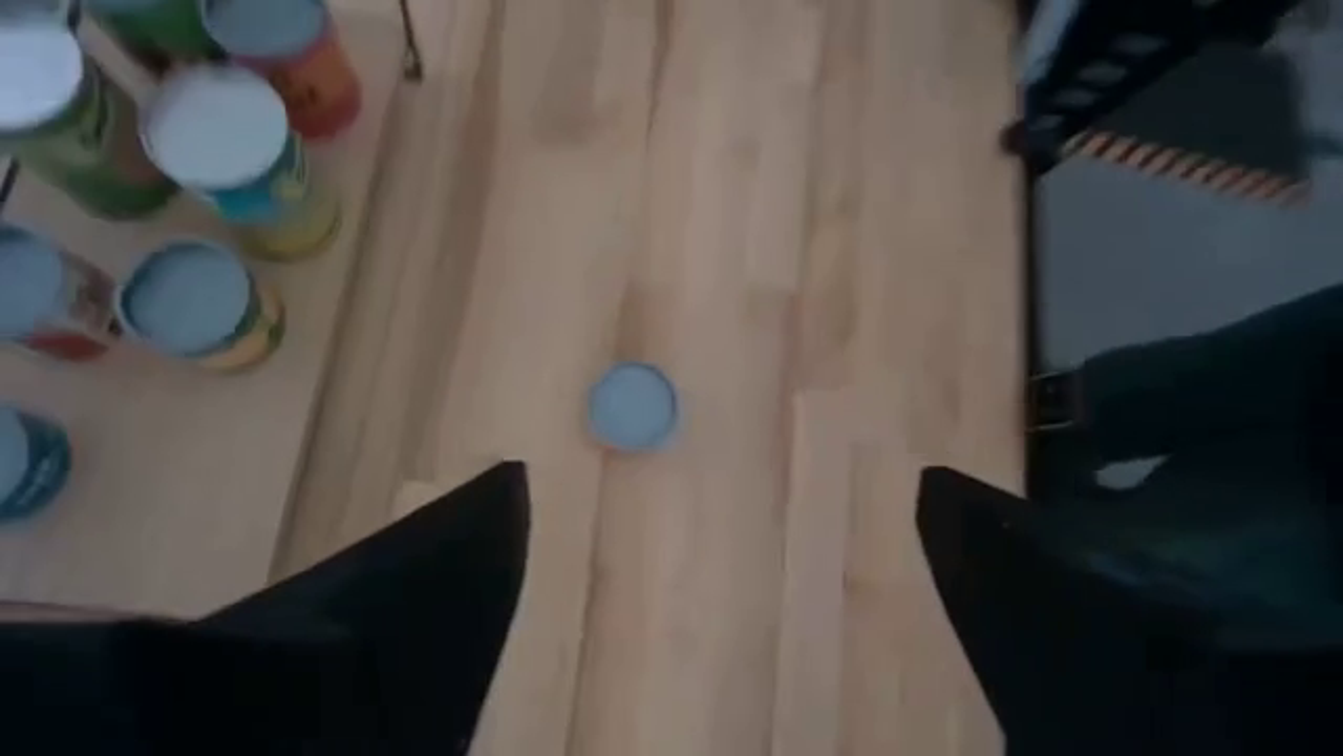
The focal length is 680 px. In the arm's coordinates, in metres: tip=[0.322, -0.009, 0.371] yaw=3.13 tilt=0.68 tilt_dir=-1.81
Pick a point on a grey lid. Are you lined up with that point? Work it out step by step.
Grey lid: pixel (38, 263)
Spot straight below the gripper: (597, 579)
Offset right in the picture ~ -0.302 m
Offset up in the picture ~ 0.153 m
Picture right, in the arm's axes = (cos(yaw), sin(yaw)) = (cos(3.13), sin(3.13)) = (-1.000, 0.012)
Picture up, in the arm's axes = (-sin(yaw), cos(yaw)) = (-0.012, -1.000)
Move = offset right * picture right + offset up * picture up = -0.302 * (-1.000, 0.012) + 0.153 * (-0.012, -1.000) = (0.300, -0.157) m
New position = tip + move = (0.322, -0.009) + (0.300, -0.157) = (0.622, -0.166) m
Length of the move = sqrt(0.300**2 + (-0.157)**2) = 0.339 m
Lined up (within 0.02 m)? 0.339 >= 0.02, so no
